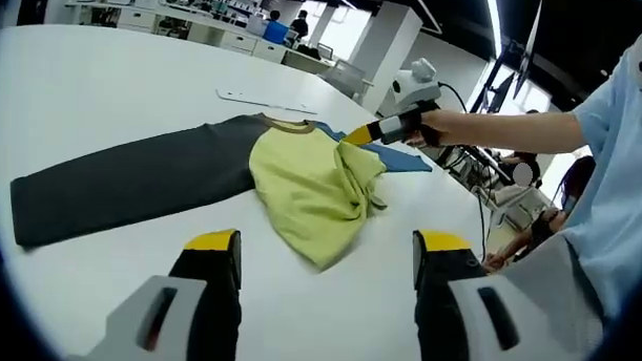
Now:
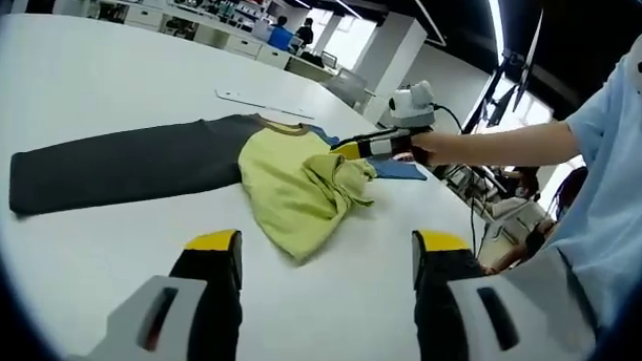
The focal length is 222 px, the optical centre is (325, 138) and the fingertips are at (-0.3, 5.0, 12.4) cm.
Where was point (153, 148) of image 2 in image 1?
[159, 159]
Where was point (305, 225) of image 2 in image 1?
[324, 229]
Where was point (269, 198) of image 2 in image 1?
[285, 204]
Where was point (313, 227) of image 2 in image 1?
[333, 230]
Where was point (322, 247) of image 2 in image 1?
[344, 252]
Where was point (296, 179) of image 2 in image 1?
[310, 181]
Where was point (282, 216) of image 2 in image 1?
[300, 222]
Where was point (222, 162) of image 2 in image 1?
[232, 168]
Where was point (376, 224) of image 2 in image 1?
[390, 220]
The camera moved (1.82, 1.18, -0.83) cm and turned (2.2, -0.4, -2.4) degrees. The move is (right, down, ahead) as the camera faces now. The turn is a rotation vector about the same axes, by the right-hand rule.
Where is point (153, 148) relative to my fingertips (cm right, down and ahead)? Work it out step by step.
Match in image 1: (159, 159)
Lens distortion: large, but it has little effect on this depth
Corrected for the turn = (159, 159) rotated by (-2.2, 0.4, 2.4) degrees = (160, 161)
Parallax in y = 161 - 148 = 13 px
Pixels from centre = 161 - 138 = 23 px
Depth = (focal length * move down - pixels from centre * move ahead) / parallax = (222 * 1.18 - 23 * (-0.83)) / 13 = (261.96 - (-19.09)) / 13 = 281.05 / 13 = 21.6 cm
Right of the camera ≈ -21.4 cm
Down from the camera ≈ 1.2 cm
Offset = (right, down, depth) - fingertips = (-21.4, 1.2, 21.6) - (-0.3, 5.0, 12.4) = (-21.1, -3.8, 9.2) cm
Is that point where the fingertips would close? no
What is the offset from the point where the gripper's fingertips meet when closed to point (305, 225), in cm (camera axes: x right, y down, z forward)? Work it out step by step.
Match in image 1: (324, 229)
Lens distortion: small
Corrected for the turn = (324, 229) rotated by (-2.2, 0.4, 2.4) degrees = (321, 239)
Parallax in x = 321 - 305 = 16 px
Pixels from centre = 321 - 325 = -4 px
Depth = (focal length * move right - pixels from centre * move ahead) / parallax = (222 * 1.82 - (-4) * (-0.83)) / 16 = (404.04 - 3.32) / 16 = 400.72 / 16 = 25.0 cm
Right of the camera ≈ -2.4 cm
Down from the camera ≈ 10.4 cm
Offset = (right, down, depth) - fingertips = (-2.4, 10.4, 25.0) - (-0.3, 5.0, 12.4) = (-2.1, 5.4, 12.6) cm
Is that point where the fingertips would close? no
